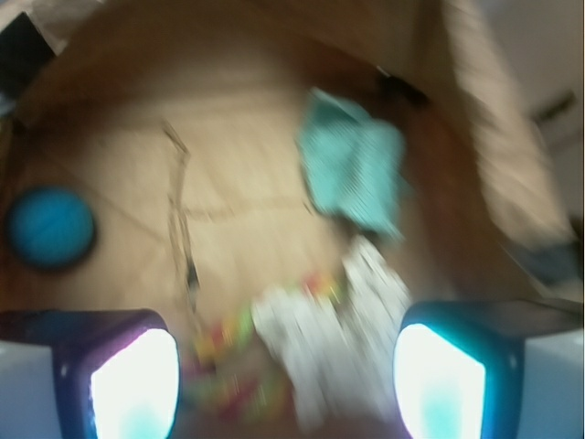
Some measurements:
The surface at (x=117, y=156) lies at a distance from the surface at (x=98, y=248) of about 6 centimeters.
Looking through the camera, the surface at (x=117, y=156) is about 18 centimeters away.
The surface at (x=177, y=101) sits 19 centimeters from the camera.
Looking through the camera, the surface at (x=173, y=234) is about 18 centimeters away.
